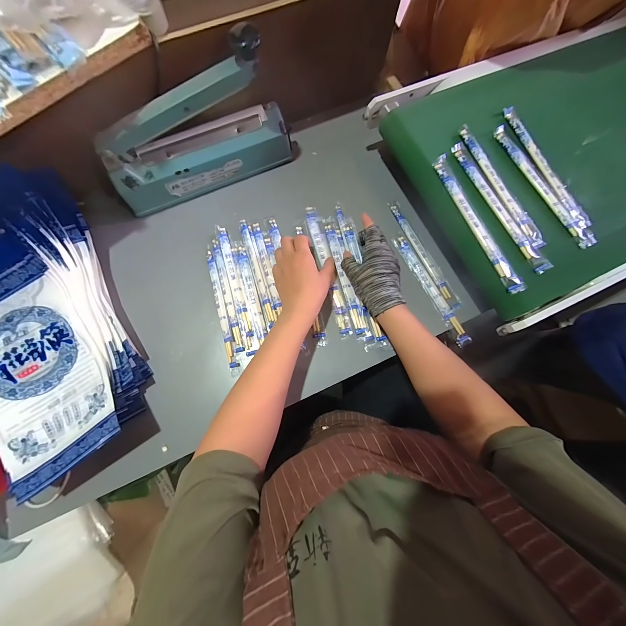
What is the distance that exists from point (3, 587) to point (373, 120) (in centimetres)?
116.7

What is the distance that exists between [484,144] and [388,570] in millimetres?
538

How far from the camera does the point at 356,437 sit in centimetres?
30.1

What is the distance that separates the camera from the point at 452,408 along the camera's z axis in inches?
13.71

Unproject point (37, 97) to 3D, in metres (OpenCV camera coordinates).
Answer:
(-0.316, -0.246, 0.305)

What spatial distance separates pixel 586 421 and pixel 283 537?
0.866 meters

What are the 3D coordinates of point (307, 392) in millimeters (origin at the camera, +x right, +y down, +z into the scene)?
(-9, 123, 411)

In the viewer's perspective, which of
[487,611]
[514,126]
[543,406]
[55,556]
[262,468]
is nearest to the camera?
[487,611]

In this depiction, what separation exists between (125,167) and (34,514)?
20.51 inches

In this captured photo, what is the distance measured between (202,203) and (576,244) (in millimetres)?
615

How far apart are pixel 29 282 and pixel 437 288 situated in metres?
0.614

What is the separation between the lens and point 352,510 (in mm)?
214

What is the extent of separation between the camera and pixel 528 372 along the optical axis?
67.3cm

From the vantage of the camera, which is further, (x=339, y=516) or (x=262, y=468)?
(x=262, y=468)

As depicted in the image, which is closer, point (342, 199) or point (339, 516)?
point (339, 516)

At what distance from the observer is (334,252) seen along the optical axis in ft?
1.512

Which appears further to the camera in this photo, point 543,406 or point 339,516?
point 543,406

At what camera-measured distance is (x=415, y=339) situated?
377 mm

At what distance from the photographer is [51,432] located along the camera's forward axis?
0.358 meters

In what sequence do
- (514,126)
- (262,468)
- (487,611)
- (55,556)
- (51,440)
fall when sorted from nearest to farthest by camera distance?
(487,611) < (262,468) < (51,440) < (514,126) < (55,556)

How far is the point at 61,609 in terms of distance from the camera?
0.583 meters

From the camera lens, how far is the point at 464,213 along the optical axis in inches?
14.96

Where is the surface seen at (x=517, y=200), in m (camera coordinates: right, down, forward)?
(0.302, -0.166, 0.393)
